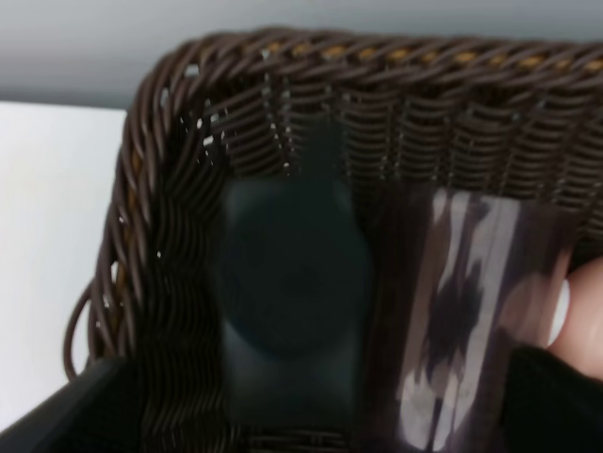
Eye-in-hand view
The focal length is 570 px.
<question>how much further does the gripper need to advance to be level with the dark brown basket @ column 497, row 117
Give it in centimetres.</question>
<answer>11.9 centimetres</answer>
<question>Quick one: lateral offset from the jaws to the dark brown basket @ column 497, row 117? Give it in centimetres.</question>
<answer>Right 7.1 centimetres</answer>
